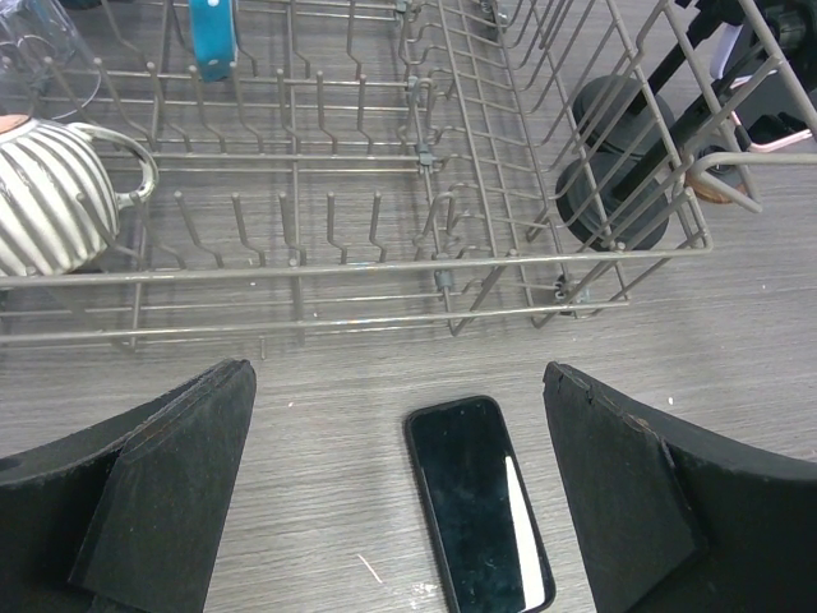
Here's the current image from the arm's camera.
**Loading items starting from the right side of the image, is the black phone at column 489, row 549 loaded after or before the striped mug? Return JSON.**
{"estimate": "before"}

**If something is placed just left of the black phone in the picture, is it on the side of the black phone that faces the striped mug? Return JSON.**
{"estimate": "yes"}

